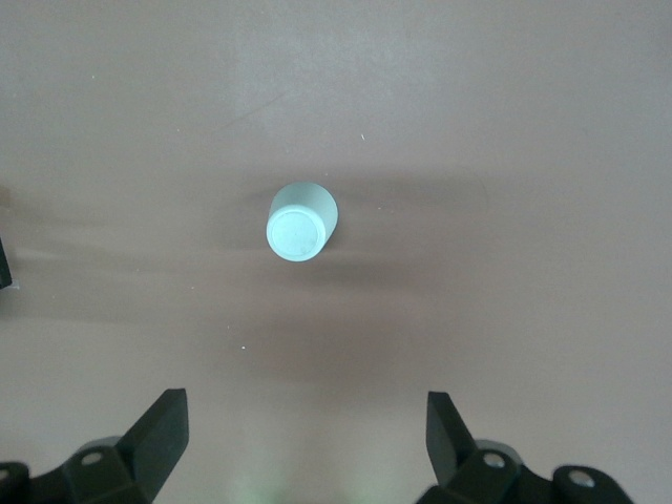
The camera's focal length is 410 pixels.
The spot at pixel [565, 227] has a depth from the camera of 463 mm.
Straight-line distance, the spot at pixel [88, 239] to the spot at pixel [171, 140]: 162 mm.
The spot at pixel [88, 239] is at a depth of 478 mm.
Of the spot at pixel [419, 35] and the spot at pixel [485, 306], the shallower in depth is the spot at pixel [419, 35].
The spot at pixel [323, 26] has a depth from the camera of 400 mm.
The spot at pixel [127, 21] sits 402 mm from the camera.
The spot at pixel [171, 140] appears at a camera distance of 439 mm.
